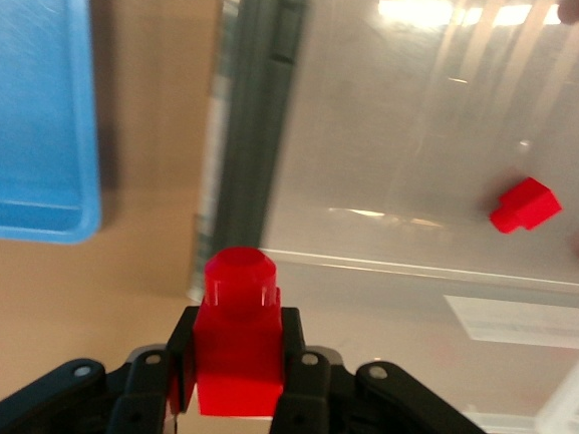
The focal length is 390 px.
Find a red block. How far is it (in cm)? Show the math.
Position in the image: (236, 341)
Edges: (235, 247), (240, 415)
Apparent size = √((240 − 235)² + (415 − 247)²) = 168 px
Actual size ≈ 5.7 cm
Depth = focal length × actual size ÷ apparent size = 390 × 5.7 ÷ 168 = 13.2 cm
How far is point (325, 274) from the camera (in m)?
0.435
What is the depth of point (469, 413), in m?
0.565
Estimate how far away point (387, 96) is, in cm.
35.0
